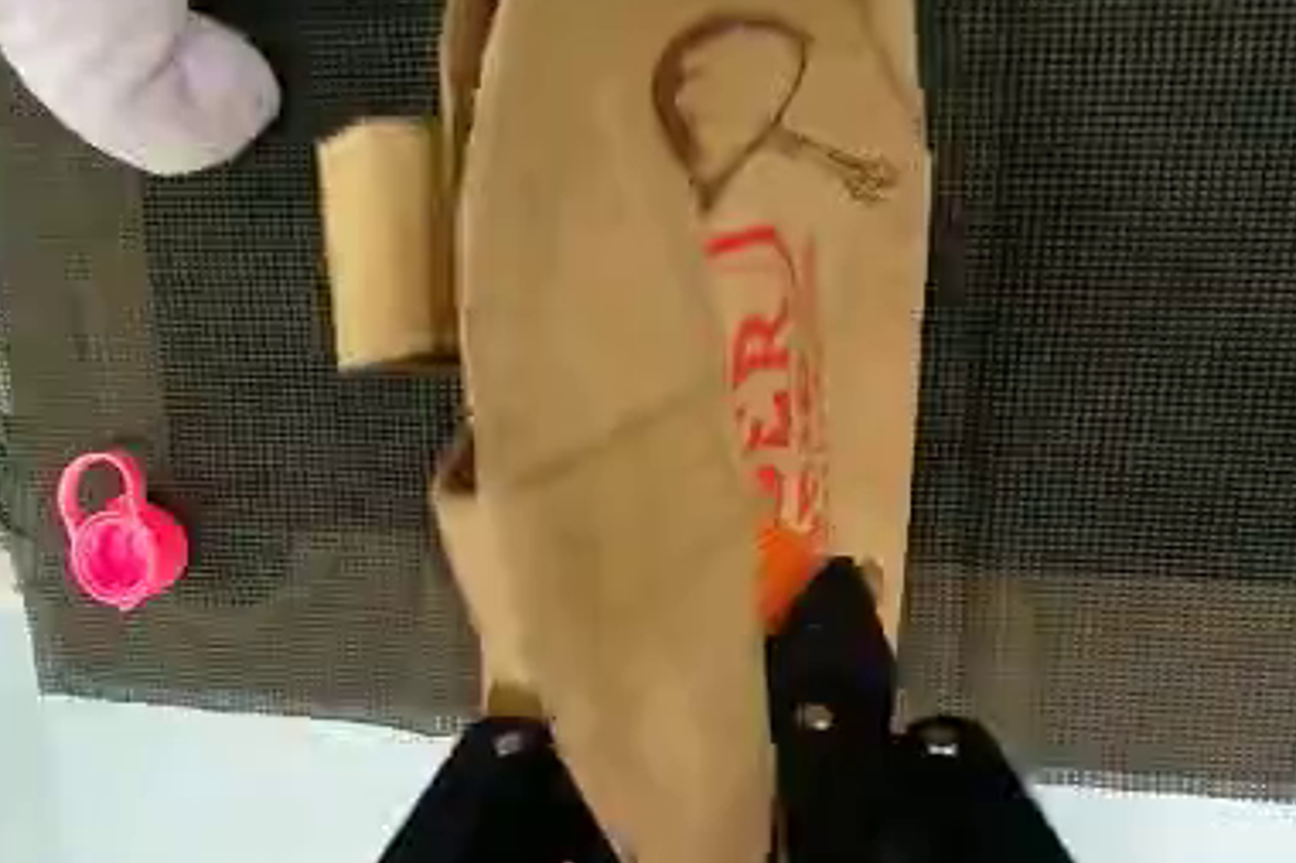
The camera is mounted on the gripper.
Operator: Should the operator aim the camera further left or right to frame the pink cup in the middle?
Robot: Left.
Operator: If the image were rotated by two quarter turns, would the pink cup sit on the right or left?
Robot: Right.
